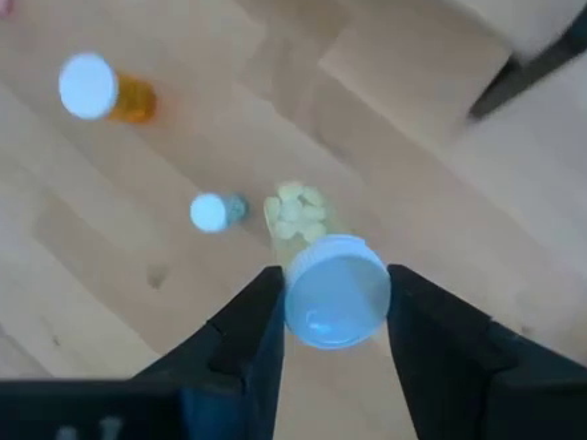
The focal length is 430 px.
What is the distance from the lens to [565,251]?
1.037 ft

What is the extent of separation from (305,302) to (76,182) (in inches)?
14.21

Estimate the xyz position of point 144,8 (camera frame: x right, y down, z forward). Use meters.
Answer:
(-0.128, -0.183, 0.367)

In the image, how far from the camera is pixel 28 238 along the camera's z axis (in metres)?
0.407

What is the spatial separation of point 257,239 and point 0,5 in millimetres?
323

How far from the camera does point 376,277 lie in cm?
9.8

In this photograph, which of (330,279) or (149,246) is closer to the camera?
(330,279)

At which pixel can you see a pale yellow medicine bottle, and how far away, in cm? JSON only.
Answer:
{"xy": [298, 220], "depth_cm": 14.7}

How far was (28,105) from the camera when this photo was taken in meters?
0.396

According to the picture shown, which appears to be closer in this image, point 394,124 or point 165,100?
point 394,124

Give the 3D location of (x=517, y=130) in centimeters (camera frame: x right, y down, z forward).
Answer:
(16.5, -6.6, 31.6)

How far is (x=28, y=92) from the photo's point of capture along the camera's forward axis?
15.55 inches

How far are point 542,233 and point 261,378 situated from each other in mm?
314

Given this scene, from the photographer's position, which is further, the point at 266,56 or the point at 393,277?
the point at 266,56

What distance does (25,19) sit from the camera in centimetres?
39.0

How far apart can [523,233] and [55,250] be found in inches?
15.87

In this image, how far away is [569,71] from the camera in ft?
1.002

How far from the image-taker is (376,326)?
0.101m
